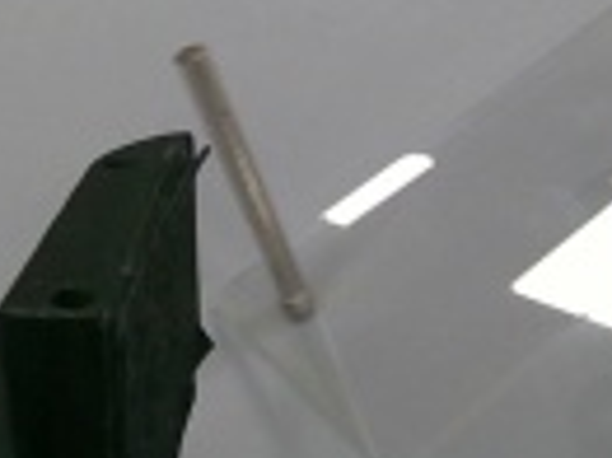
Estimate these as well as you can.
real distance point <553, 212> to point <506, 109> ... 34 mm
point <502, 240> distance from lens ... 232 mm
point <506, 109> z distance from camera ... 256 mm
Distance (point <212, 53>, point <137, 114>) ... 28 mm
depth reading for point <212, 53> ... 281 mm
